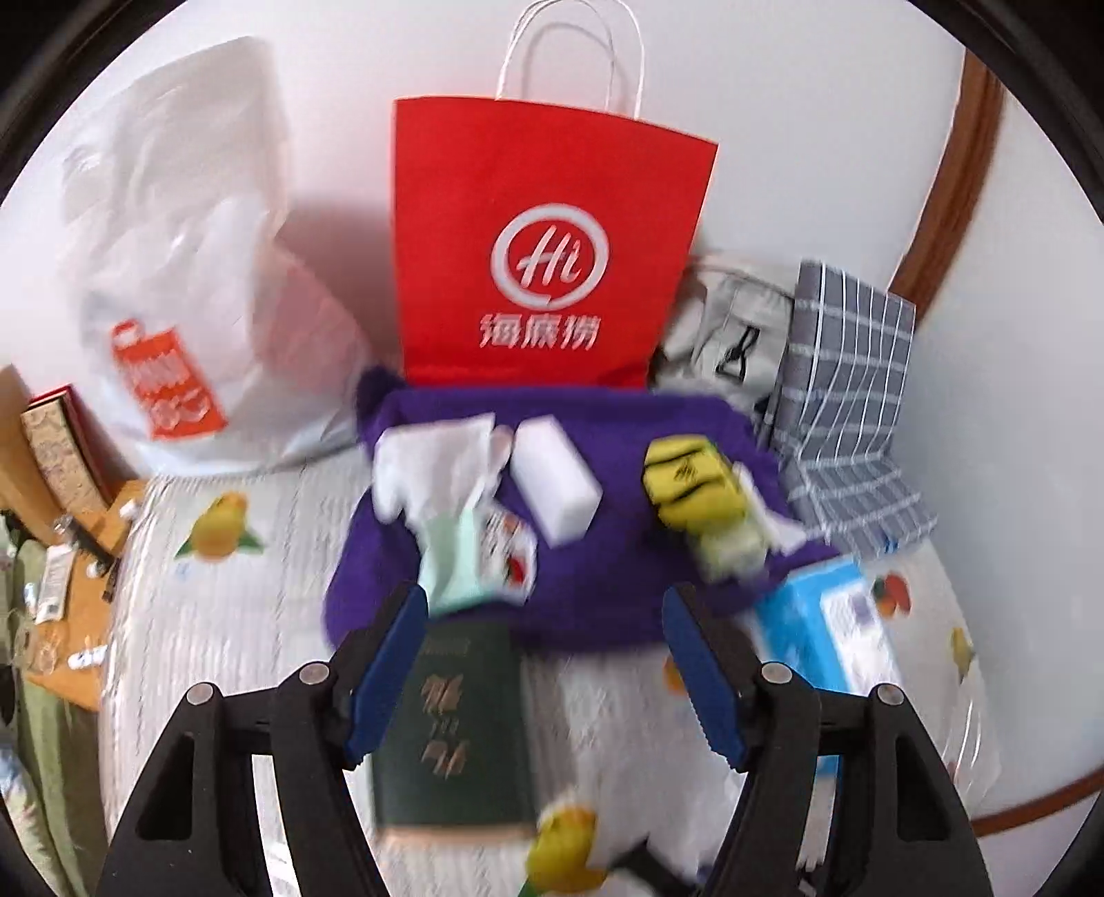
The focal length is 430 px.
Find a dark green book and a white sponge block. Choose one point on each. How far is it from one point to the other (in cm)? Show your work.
Dark green book: pixel (456, 725), depth ≈ 17.4 cm
White sponge block: pixel (556, 484), depth ≈ 28.6 cm
Difference in the image plane ≈ 12.4 cm
Depth difference = 28.6 − 17.4 = 11.2 cm
Total distance = √(difference in the image plane² + depth difference²) = √(12.4² + 11.2²) = 16.7 cm
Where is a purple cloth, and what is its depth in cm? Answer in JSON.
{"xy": [587, 573], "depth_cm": 30.1}
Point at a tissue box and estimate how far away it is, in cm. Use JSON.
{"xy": [829, 622], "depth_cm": 23.9}
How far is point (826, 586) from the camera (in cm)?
25.6
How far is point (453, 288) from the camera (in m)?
0.289
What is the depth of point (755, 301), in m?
0.346
